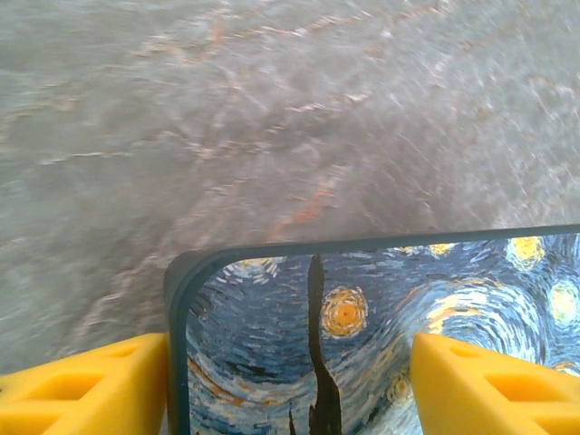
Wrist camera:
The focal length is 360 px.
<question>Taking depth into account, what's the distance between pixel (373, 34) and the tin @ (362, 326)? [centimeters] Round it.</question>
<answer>16cm</answer>
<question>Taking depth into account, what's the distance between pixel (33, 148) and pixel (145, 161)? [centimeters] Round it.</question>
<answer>4cm</answer>
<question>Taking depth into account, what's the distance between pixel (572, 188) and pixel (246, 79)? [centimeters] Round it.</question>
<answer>24cm</answer>
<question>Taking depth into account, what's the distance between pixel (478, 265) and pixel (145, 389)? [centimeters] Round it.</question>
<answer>9cm</answer>
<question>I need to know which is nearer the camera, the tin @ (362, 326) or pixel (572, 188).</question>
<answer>the tin @ (362, 326)</answer>
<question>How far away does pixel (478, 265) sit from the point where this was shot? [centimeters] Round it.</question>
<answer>10cm</answer>
